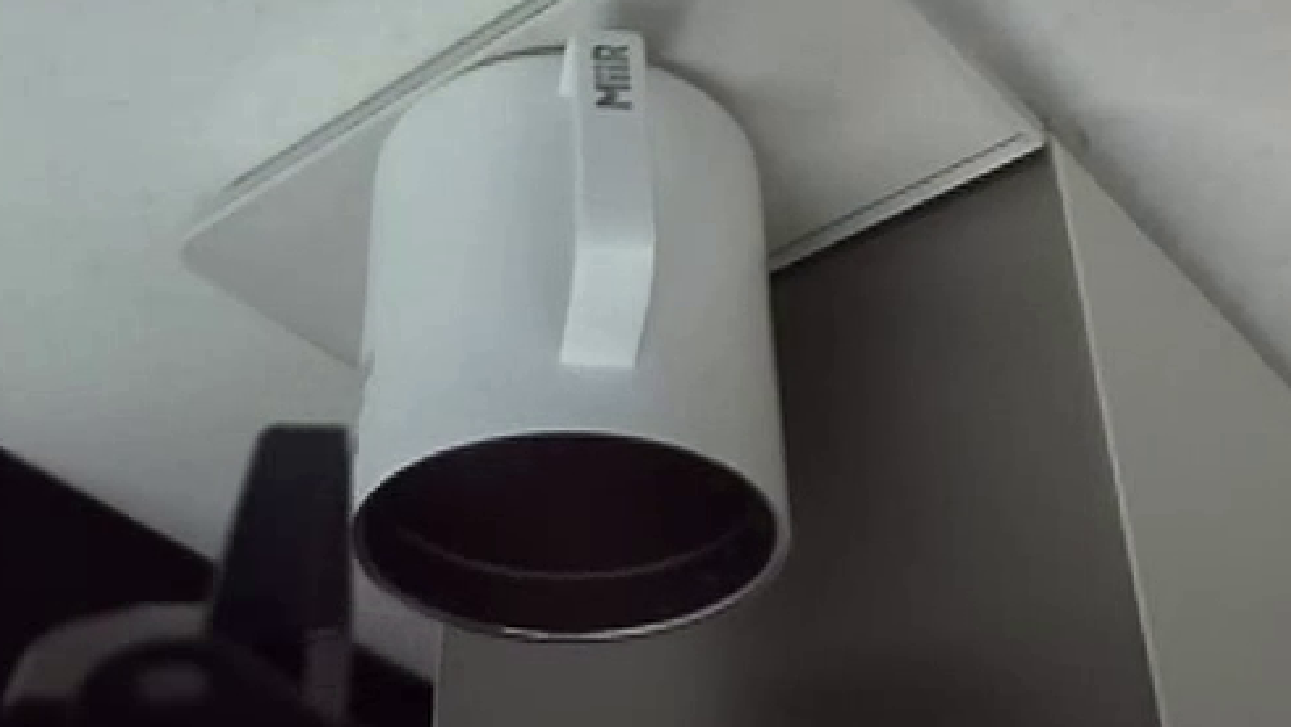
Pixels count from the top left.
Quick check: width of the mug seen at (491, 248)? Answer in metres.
I'd say 0.080 metres.
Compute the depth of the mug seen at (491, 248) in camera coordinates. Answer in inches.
Its depth is about 14.3 inches.
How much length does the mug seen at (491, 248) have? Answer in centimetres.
12.6 centimetres end to end.
